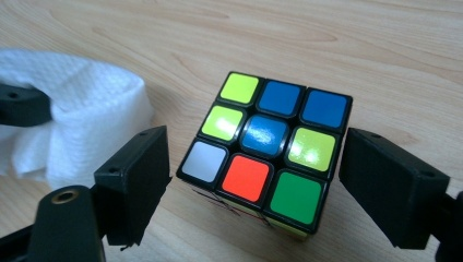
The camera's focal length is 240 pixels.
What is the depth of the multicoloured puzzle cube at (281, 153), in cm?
9.3
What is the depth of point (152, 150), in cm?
8.3
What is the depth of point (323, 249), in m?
0.121
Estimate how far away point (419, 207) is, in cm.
6.5
